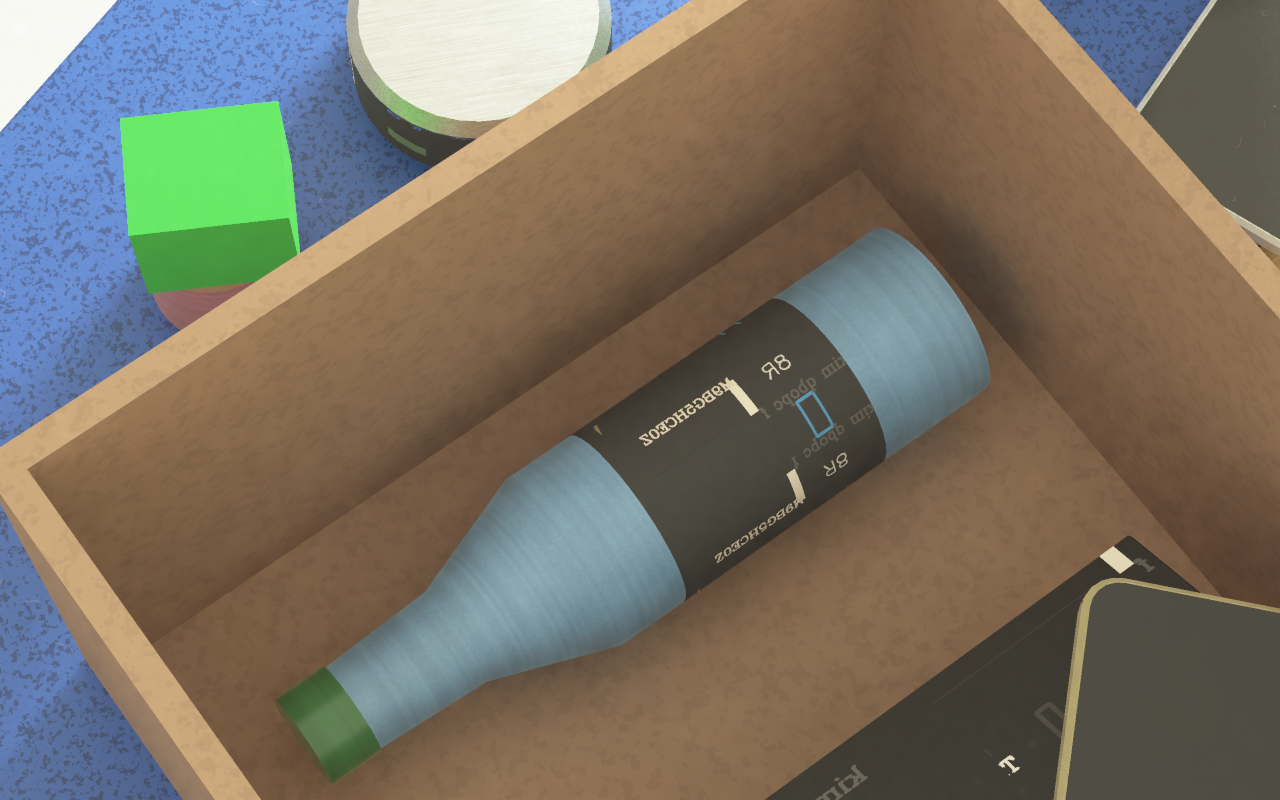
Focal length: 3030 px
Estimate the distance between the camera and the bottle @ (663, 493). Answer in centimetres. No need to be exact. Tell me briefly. About 88 cm.
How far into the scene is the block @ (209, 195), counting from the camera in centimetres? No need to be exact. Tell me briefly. It's 89 cm away.
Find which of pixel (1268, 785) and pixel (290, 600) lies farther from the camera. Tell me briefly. That would be pixel (290, 600).
